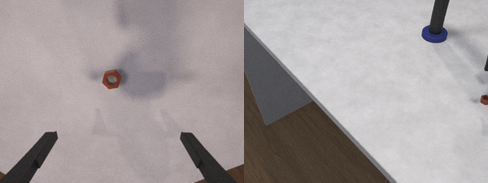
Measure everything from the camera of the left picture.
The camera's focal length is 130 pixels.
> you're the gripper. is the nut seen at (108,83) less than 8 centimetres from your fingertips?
no
